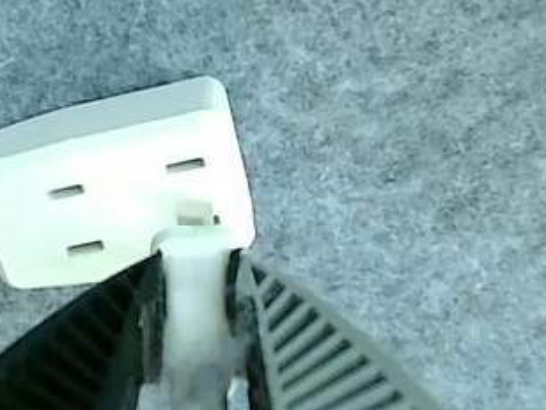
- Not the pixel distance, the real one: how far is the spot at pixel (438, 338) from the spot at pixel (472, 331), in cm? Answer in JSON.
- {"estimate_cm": 0.8}
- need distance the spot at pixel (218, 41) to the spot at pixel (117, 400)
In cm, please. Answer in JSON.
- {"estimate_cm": 7.4}
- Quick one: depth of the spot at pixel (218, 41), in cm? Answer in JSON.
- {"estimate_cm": 15.0}
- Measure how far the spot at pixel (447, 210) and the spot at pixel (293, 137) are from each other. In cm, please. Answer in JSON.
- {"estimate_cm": 3.8}
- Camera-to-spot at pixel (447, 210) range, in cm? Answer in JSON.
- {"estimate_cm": 17.5}
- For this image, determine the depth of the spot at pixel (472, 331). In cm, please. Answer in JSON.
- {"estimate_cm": 19.1}
